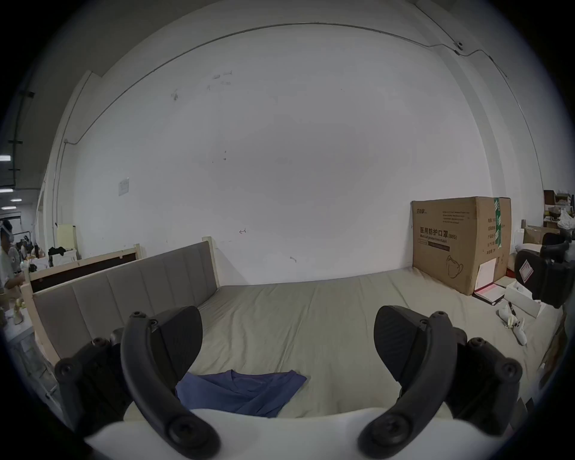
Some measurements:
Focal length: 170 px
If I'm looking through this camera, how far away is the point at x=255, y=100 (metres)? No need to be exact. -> 1.04 metres
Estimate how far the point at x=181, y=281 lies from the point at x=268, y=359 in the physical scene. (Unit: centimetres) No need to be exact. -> 59 centimetres
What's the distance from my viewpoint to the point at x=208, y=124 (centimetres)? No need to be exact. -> 108 centimetres
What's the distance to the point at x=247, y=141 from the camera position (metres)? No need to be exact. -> 1.08 metres
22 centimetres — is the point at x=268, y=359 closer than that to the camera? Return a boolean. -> false
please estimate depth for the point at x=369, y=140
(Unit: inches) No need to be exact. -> 40 inches
